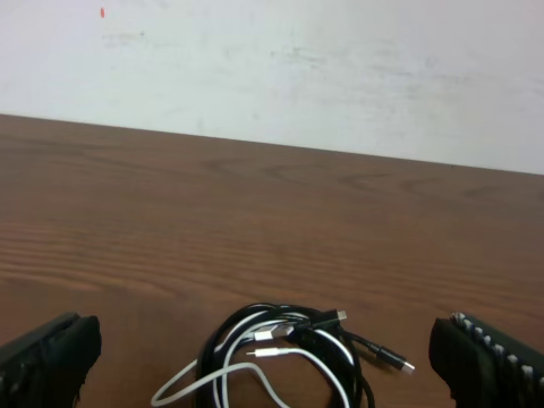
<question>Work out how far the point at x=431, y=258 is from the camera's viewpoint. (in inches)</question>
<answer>16.1</answer>
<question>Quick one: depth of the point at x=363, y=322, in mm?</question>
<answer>318</answer>
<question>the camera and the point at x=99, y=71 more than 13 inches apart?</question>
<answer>yes</answer>
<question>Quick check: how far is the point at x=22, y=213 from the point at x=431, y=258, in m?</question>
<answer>0.435</answer>
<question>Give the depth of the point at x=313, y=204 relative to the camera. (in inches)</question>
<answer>18.4</answer>
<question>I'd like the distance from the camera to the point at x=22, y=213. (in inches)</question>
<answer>14.5</answer>
